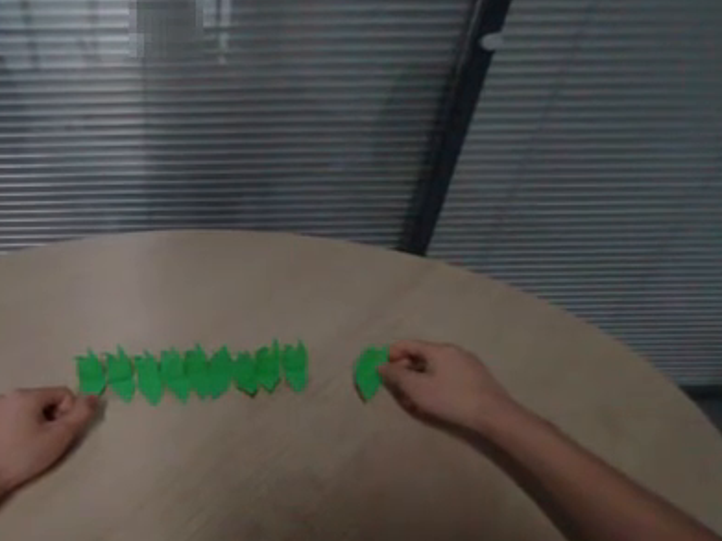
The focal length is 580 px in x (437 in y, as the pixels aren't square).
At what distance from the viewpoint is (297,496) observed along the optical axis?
406mm

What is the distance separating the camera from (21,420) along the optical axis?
353mm

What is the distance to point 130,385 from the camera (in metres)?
0.487

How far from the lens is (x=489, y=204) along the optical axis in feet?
4.407

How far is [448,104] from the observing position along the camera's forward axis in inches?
46.36

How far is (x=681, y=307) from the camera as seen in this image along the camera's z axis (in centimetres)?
167.1

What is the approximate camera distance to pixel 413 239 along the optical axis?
52.52 inches

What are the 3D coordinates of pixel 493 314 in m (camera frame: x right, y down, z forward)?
(0.145, 0.072, 0.759)

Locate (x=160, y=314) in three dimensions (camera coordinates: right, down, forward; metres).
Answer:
(-0.225, 0.065, 0.629)

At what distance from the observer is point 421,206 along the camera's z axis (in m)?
1.299

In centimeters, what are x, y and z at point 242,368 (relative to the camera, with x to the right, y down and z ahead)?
(-10.8, 12.2, 53.4)

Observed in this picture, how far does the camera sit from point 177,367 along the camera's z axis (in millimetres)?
515
